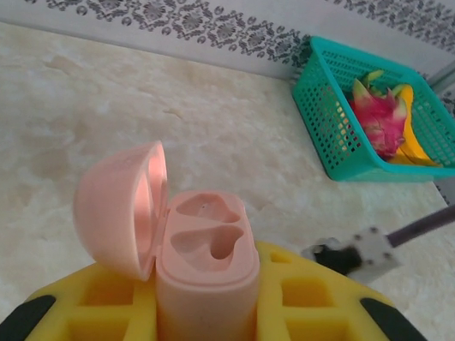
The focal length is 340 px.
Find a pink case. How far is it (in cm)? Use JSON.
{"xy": [197, 238], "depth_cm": 8.0}
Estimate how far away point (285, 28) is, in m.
0.548
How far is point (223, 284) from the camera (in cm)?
6.4
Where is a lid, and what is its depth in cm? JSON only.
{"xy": [121, 197], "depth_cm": 7.0}
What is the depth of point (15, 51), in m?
0.402
